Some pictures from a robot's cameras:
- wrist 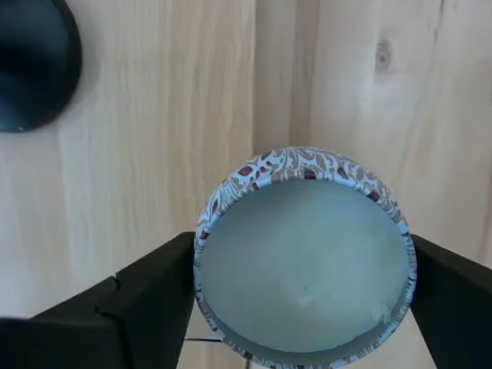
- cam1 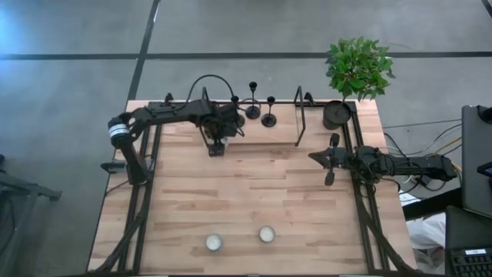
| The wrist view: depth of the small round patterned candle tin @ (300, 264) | 3.3 inches |
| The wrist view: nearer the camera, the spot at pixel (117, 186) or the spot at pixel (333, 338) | the spot at pixel (333, 338) |
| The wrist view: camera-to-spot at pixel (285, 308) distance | 3.5 inches |
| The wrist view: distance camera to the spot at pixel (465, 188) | 7.4 inches |
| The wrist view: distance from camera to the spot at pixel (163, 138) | 5.9 inches |
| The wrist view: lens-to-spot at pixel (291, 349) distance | 3.6 inches |
